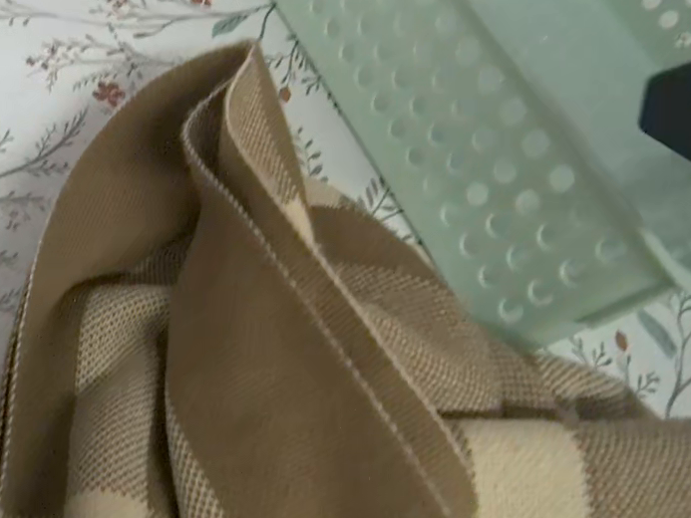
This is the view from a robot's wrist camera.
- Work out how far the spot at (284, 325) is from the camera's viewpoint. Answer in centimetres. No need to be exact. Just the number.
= 19
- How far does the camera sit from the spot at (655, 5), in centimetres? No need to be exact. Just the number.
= 51
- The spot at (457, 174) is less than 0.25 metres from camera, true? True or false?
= False
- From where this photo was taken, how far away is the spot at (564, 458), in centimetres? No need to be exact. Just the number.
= 24
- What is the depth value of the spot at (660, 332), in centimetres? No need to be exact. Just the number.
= 38
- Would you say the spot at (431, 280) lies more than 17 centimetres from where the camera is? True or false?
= True
